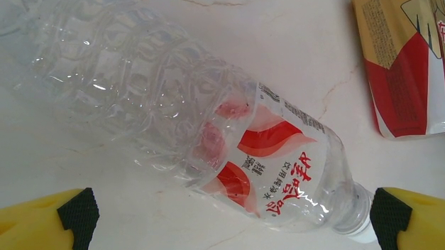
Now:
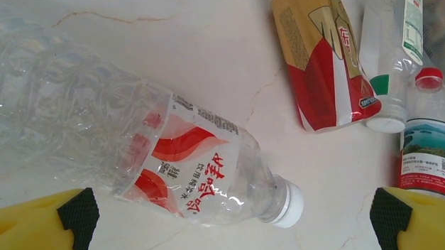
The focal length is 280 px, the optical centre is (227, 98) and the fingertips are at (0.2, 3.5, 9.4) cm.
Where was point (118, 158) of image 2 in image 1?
[202, 146]
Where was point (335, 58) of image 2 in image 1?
[431, 57]
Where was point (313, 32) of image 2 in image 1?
[405, 25]
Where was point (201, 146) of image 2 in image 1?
[288, 143]
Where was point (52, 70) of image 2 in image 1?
[144, 46]
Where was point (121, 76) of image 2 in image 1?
[209, 58]
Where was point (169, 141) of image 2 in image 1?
[256, 134]
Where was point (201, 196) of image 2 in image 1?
[284, 198]
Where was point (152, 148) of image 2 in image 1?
[238, 140]
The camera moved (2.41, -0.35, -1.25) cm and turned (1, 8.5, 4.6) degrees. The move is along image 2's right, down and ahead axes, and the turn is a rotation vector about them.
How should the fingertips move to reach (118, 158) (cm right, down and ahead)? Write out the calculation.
In image 1: (202, 146)
Lens distortion: small
Corrected for the turn = (202, 146) rotated by (-1, -8.5, -4.6) degrees = (163, 156)
Disparity in x = 163 - 118 = 45 px
Pixels from centre = 163 - 227 = -64 px
Depth = (focal length · move right - pixels from centre · move ahead) / disparity = (280 · 2.41 - (-64) · (-1.25)) / 45 = (674.8 - 80) / 45 = 594.8 / 45 = 13.2 cm
Right of the camera = (x - centre x) · depth / focal length = (118 - 227) · 13.2 / 280 = -5.1 cm
Down from the camera = (y - centre y) · depth / focal length = (158 - 98) · 13.2 / 280 = 2.8 cm
From the fingertips = (right, down, depth) - fingertips = (-5.1, 2.8, 13.2) - (0.2, 3.5, 9.4) = (-5.3, -0.7, 3.8) cm
Between the fingers? no
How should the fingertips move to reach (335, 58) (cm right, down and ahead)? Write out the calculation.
In image 1: (431, 57)
Lens distortion: small
Corrected for the turn = (431, 57) rotated by (-1, -8.5, -4.6) degrees = (370, 52)
Disparity in x = 370 - 335 = 35 px
Pixels from centre = 370 - 227 = 143 px
Depth = (focal length · move right - pixels from centre · move ahead) / disparity = (280 · 2.41 - 143 · (-1.25)) / 35 = (674.8 - (-178.75)) / 35 = 853.55 / 35 = 24.4 cm
Right of the camera = (x - centre x) · depth / focal length = (335 - 227) · 24.4 / 280 = 9.4 cm
Down from the camera = (y - centre y) · depth / focal length = (58 - 98) · 24.4 / 280 = -3.5 cm
From the fingertips = (right, down, depth) - fingertips = (9.4, -3.5, 24.4) - (0.2, 3.5, 9.4) = (9.2, -7.0, 15.0) cm
Between the fingers? no
